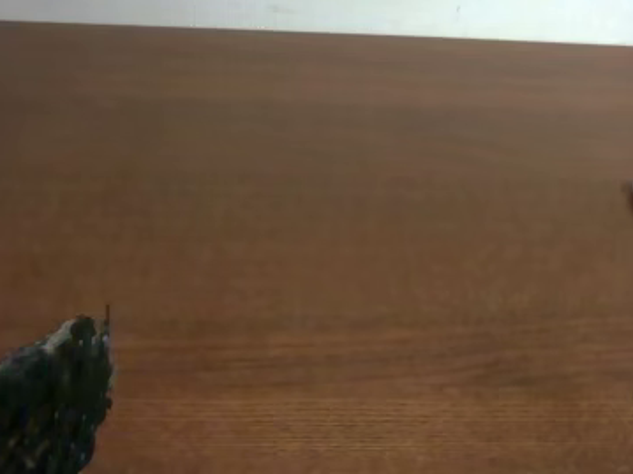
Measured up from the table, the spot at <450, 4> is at four centimetres.
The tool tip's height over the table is seventeen centimetres.
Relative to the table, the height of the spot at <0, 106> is zero centimetres.
